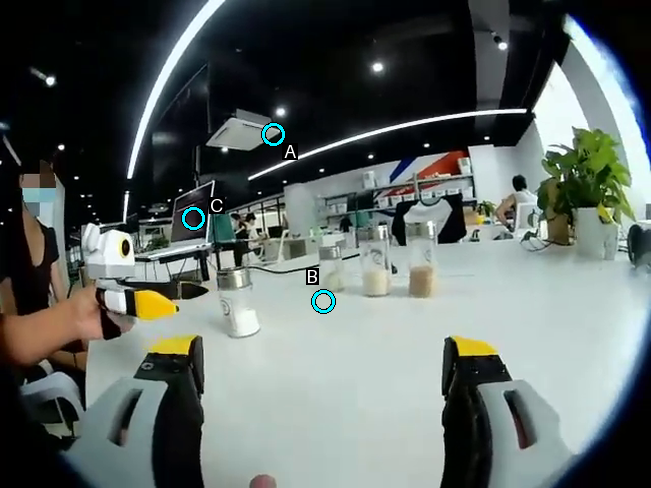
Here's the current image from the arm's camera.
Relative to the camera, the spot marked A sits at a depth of 3.09 m.
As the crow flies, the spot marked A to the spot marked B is 3.39 m.
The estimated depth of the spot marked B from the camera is 0.37 m.
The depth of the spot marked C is 0.75 m.
